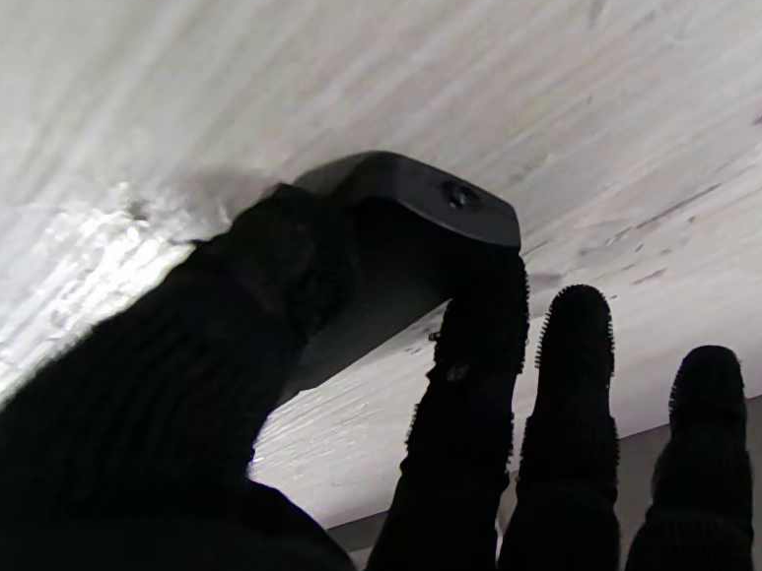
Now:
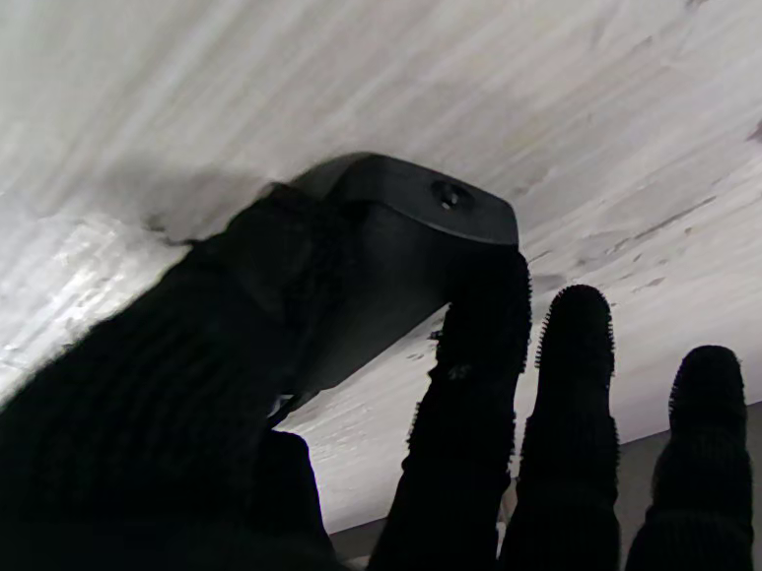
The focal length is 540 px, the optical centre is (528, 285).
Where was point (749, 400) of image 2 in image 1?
[750, 397]
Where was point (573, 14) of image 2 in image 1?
out of view
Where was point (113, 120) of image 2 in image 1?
[87, 101]
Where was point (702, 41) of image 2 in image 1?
[707, 17]
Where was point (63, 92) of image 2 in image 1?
[32, 70]
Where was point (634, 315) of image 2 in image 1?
[635, 308]
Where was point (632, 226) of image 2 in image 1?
[634, 215]
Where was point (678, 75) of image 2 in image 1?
[682, 53]
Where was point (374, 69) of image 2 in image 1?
[361, 46]
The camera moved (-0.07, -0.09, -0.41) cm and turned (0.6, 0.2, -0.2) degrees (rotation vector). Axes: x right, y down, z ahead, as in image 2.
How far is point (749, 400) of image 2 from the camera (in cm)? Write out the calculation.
In image 1: (750, 397)
Lens distortion: small
With the camera's turn undone = (750, 397) rotated by (-0.6, -0.2, 0.2) degrees = (748, 404)
Shift in y = 404 - 400 = 4 px, too small to triangulate
Depth: about 41.9 cm
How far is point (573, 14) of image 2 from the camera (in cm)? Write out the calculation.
In image 1: out of view, so can't triangulate
Depth: about 7.9 cm
